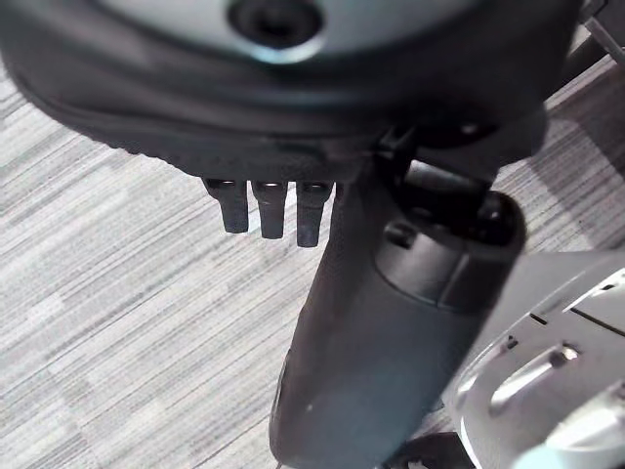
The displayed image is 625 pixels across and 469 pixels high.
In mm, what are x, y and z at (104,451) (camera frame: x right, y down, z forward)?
(-422, 420, 591)

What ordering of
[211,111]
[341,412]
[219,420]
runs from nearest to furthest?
[211,111] → [341,412] → [219,420]

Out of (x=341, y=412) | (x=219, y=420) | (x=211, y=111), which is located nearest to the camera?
(x=211, y=111)

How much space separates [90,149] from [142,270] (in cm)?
30.3

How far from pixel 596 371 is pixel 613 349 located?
0.015 m

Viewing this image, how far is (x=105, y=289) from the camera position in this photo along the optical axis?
2.049ft

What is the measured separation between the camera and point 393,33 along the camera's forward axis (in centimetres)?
3.8

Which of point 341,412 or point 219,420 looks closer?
point 341,412

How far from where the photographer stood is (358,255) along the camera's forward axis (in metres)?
0.061

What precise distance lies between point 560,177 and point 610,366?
0.675m

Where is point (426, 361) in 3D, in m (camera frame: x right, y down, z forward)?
(0.023, 0.023, 0.058)

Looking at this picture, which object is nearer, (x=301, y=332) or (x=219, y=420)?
(x=301, y=332)

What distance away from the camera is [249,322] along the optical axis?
1.994 feet

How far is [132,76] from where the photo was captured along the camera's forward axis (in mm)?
42

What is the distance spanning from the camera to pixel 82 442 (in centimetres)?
59.4

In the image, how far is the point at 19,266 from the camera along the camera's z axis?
0.635m

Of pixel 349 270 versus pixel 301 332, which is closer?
pixel 349 270

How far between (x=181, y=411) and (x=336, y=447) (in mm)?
640

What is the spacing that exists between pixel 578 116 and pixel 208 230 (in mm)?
840

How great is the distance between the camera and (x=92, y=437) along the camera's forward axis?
1.950 ft

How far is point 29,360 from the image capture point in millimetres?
613

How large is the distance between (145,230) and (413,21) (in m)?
0.706

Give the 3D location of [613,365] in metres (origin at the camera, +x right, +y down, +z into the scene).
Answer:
(0.119, 0.048, 0.113)
